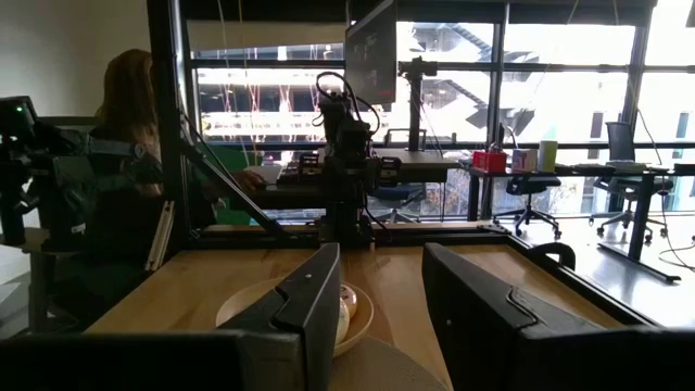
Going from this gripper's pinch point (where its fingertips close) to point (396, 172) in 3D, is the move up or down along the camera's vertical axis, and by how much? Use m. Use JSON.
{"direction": "up", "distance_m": 0.062}

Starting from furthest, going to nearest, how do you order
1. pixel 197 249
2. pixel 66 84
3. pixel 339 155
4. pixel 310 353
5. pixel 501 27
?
pixel 501 27, pixel 66 84, pixel 197 249, pixel 339 155, pixel 310 353

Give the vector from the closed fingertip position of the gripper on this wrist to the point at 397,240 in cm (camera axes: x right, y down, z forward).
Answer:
(9.1, 8.4, 69.6)

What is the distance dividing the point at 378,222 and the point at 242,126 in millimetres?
2990

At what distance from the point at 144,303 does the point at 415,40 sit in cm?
353.3

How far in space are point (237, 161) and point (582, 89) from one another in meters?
3.509

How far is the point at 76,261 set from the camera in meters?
0.786

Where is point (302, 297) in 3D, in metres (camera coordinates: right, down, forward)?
(-0.010, 0.020, 0.070)

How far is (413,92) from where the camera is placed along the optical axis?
1.480m

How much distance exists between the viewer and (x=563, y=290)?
573 mm

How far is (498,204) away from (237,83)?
292.5 centimetres

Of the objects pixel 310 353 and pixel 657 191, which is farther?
pixel 657 191

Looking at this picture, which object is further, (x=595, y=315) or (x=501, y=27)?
(x=501, y=27)

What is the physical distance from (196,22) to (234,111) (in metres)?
0.868

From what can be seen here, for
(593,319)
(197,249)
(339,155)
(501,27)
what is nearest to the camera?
(593,319)

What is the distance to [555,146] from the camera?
243.4cm

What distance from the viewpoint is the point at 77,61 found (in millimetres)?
2710

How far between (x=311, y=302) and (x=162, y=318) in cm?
50.5

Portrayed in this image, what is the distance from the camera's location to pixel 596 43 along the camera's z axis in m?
3.496

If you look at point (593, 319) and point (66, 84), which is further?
point (66, 84)

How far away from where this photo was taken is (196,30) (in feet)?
10.807

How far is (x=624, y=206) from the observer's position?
3.633m

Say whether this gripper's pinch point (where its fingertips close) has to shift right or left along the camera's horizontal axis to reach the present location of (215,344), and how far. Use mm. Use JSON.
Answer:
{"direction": "left", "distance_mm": 24}

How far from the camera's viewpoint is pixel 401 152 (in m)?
1.473

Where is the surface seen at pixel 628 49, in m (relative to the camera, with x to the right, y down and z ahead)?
(2.770, -1.474, 3.515)

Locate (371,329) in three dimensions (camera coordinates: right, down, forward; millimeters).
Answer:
(24, 174, 457)

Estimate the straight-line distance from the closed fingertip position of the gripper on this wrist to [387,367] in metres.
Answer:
0.324
